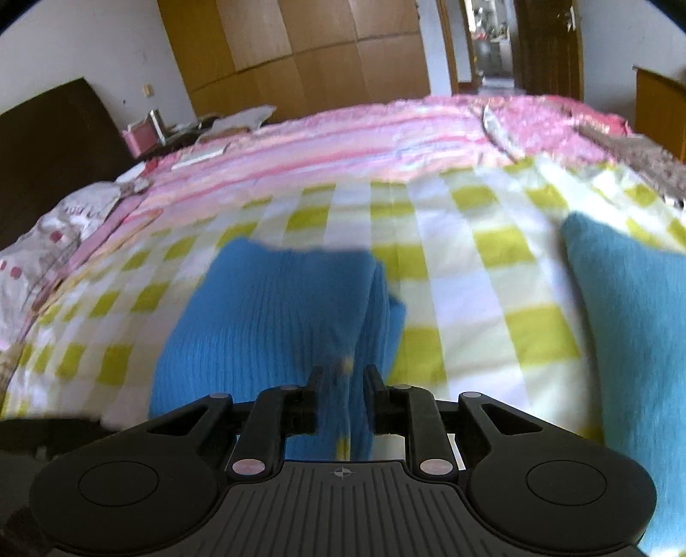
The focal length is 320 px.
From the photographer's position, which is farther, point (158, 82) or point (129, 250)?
point (158, 82)

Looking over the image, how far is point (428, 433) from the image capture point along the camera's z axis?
6.8cm

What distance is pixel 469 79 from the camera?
311.7 centimetres

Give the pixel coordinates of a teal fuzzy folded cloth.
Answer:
(634, 326)

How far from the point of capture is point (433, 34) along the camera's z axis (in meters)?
1.67

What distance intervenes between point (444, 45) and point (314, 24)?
1023mm

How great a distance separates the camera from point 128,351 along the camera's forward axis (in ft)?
1.05

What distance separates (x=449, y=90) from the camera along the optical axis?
2039mm

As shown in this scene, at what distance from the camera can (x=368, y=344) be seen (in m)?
0.17

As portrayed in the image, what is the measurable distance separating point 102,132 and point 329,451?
1660 mm

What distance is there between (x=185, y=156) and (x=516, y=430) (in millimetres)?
1374

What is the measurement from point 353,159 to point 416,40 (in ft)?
5.79

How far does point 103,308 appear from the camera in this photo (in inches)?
15.80

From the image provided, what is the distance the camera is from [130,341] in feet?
1.08

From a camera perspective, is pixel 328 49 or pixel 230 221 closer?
pixel 230 221

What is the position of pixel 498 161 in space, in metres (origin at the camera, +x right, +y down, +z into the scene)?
(0.263, -0.229, 0.466)

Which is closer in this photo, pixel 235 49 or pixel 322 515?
pixel 322 515

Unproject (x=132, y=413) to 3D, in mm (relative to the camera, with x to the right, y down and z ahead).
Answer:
(-212, 117, 252)
